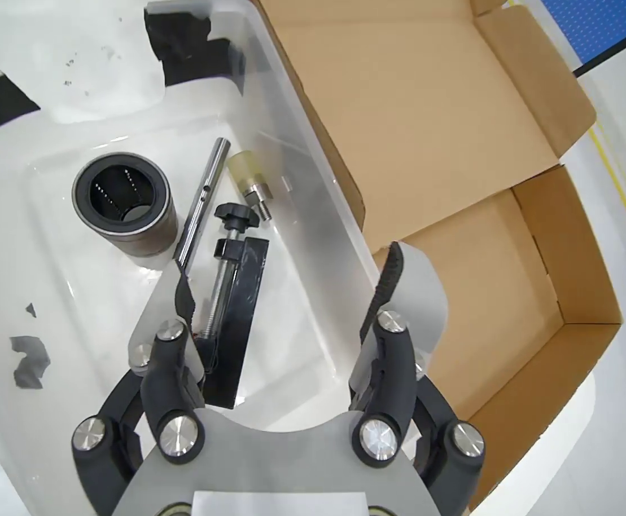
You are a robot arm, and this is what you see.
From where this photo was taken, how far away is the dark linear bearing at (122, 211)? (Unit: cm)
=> 19.4 centimeters
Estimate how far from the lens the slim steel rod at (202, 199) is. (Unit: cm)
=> 21.7 centimeters
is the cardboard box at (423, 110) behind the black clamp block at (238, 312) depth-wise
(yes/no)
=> yes
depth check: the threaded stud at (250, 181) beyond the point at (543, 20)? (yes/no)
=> no
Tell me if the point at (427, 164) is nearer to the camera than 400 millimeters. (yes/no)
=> yes
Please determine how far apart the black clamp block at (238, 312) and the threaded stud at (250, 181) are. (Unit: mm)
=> 108 millimeters
